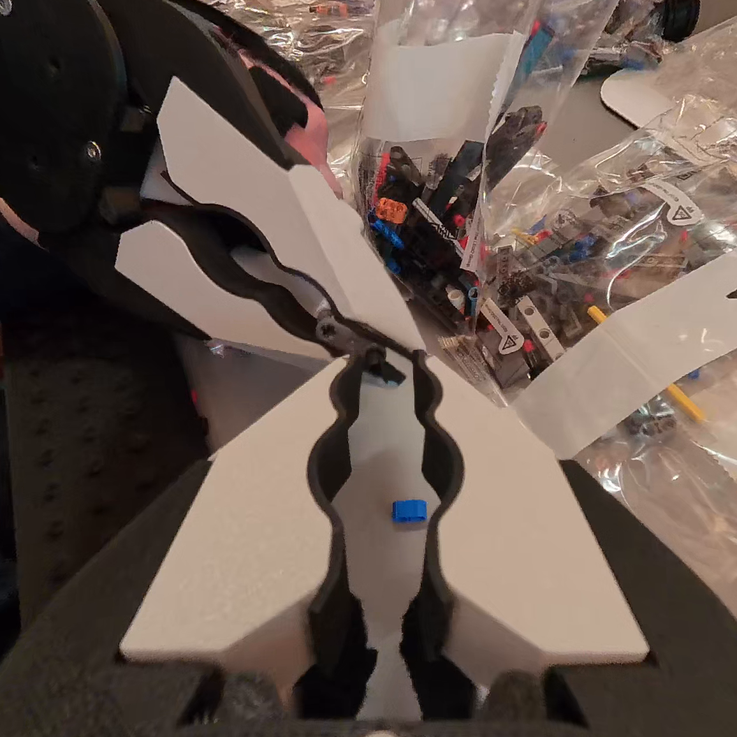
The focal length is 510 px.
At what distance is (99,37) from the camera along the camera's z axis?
149mm

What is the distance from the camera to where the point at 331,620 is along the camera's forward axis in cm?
7.0

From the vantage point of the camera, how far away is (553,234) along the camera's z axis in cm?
28.0

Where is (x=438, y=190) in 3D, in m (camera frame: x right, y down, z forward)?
(0.036, -0.088, 0.267)

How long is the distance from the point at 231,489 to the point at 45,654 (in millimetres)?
33

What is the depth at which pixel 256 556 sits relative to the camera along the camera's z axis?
74 millimetres

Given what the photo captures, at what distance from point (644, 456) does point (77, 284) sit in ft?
1.10

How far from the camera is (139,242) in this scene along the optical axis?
0.17 meters

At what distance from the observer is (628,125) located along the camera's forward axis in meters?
0.35

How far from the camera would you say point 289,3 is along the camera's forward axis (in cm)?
52.4

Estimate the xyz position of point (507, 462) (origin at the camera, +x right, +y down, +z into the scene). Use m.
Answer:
(0.026, 0.018, 0.092)

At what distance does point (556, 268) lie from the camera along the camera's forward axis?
26.5 centimetres

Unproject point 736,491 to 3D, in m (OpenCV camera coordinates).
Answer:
(0.151, 0.051, 0.201)

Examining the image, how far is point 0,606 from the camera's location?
357 mm
